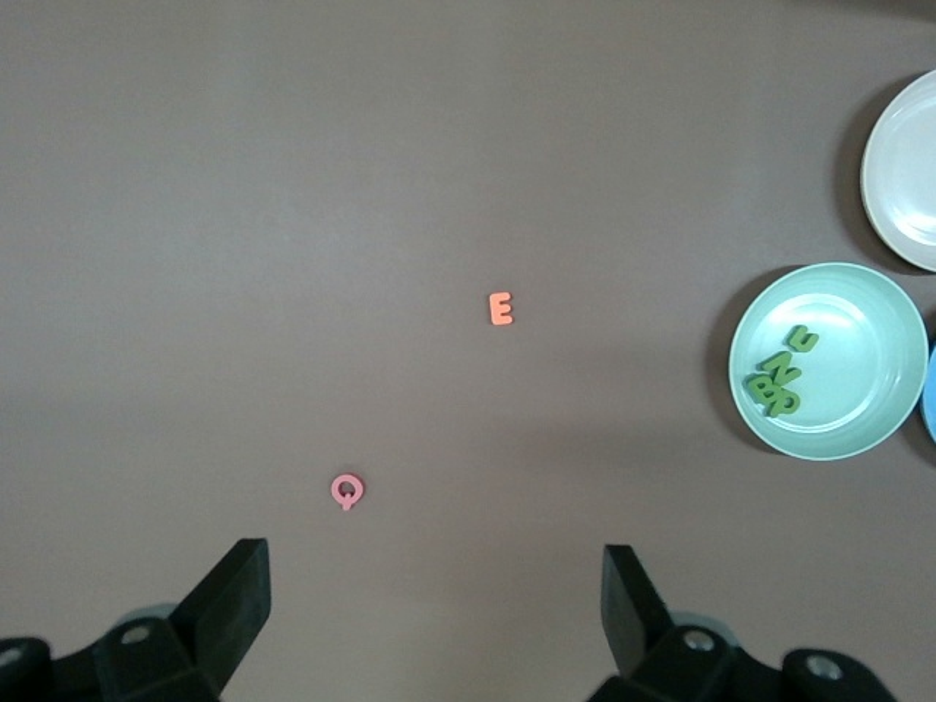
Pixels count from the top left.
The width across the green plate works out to 19.8 cm.
